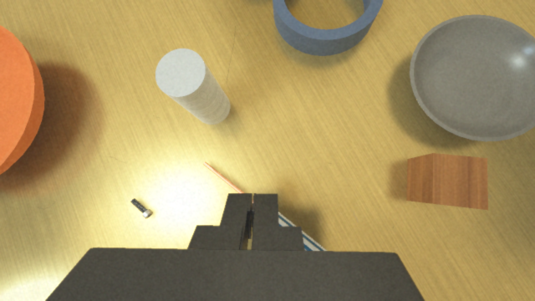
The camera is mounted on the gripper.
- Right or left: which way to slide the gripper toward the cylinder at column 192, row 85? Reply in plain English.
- With respect to the fingers, the cylinder at column 192, row 85 is located on the left.
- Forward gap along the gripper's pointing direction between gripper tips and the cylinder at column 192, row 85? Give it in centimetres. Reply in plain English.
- The approach-axis offset between the TCP and the cylinder at column 192, row 85 is 3 cm.
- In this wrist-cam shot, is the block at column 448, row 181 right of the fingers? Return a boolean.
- True
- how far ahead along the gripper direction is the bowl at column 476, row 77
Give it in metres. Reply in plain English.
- The axial distance from the jaws to the bowl at column 476, row 77 is 0.09 m.
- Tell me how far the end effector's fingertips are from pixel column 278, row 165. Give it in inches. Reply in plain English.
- Measured from the fingertips, pixel column 278, row 165 is 2 in away.
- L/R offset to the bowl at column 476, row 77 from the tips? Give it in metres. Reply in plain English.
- The left/right displacement of the bowl at column 476, row 77 relative to the tool tip is 0.19 m to the right.
